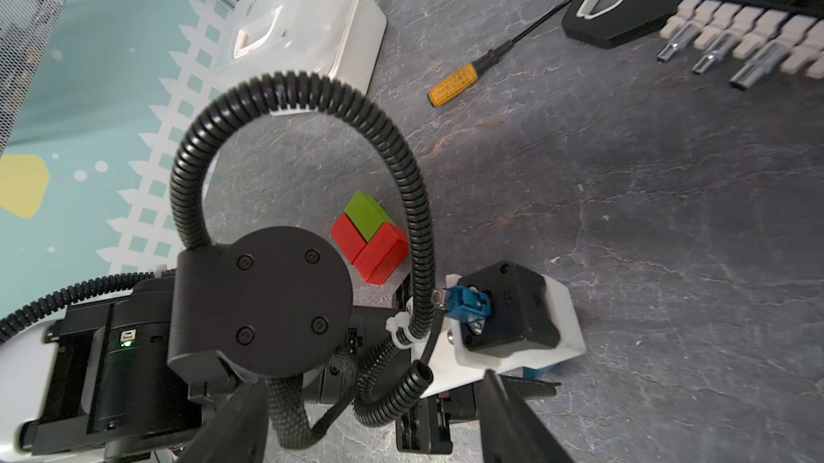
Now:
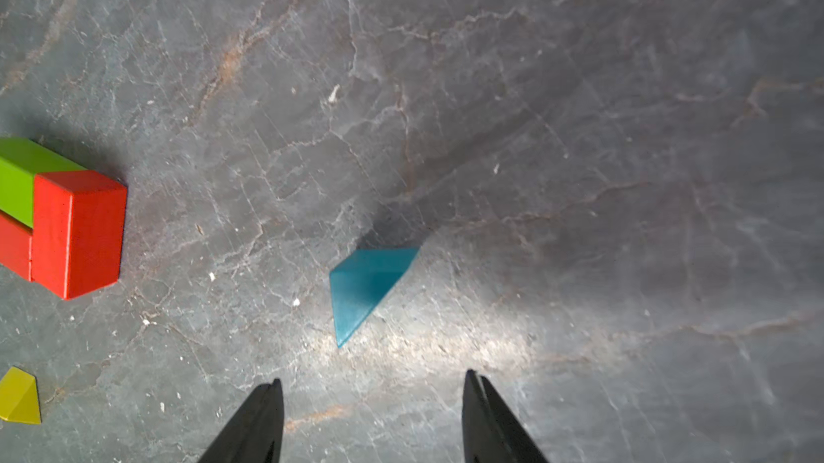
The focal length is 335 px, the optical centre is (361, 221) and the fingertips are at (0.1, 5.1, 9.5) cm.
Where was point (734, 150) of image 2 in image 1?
[800, 408]
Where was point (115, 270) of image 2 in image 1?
[385, 279]
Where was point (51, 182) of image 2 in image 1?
[391, 229]
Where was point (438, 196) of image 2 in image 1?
[596, 339]
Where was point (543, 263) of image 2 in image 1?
[651, 409]
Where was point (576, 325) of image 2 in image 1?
[661, 458]
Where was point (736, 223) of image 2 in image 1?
[792, 452]
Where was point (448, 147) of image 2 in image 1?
[612, 317]
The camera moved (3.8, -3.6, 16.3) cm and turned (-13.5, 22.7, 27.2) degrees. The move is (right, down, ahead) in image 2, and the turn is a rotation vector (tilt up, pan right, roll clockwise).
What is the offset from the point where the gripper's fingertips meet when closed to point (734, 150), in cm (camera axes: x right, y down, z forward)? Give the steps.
In image 1: (800, 408)
Lens distortion: small
Without the rotation = (800, 408) rotated by (13.5, -22.7, -27.2) degrees = (557, 157)
Shift in x = 557 - 734 = -177 px
Pixels from centre = 557 - 361 = 196 px
Depth = (focal length * move right - pixels from centre * move ahead) / shift = (335 * 3.8 - 196 * 16.3) / (-177) = (1273 - 3194.8) / (-177) = -1921.8 / (-177) = 10.9 cm
Right of the camera: about 12.2 cm
Down from the camera: about -2.1 cm
From the fingertips = (right, down, depth) - fingertips = (12.2, -2.1, 10.9) - (0.1, 5.1, 9.5) = (12.1, -7.2, 1.4) cm
Between the fingers? no
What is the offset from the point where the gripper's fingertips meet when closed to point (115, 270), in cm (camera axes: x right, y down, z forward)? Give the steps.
In image 1: (385, 279)
Lens distortion: small
Without the rotation = (385, 279) rotated by (13.5, -22.7, -27.2) degrees = (260, 216)
Shift in x = 260 - 115 = 145 px
Pixels from centre = 260 - 361 = -101 px
Depth = (focal length * move right - pixels from centre * move ahead) / shift = (335 * 3.8 - (-101) * 16.3) / 145 = (1273 - (-1646.3)) / 145 = 2919.3 / 145 = 20.1 cm
Right of the camera: about -14.8 cm
Down from the camera: about 2.7 cm
From the fingertips = (right, down, depth) - fingertips = (-14.8, 2.7, 20.1) - (0.1, 5.1, 9.5) = (-14.9, -2.4, 10.6) cm
Between the fingers? no
